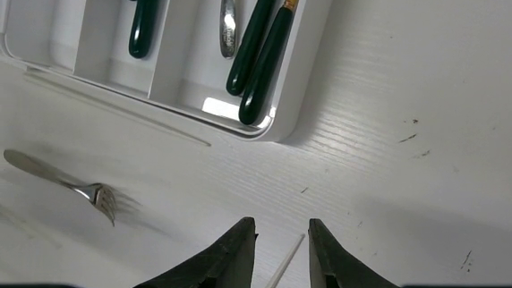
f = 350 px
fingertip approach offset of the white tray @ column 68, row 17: 23.9 cm
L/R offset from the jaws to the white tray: 20.4 cm left
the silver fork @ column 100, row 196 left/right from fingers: 17.9 cm left
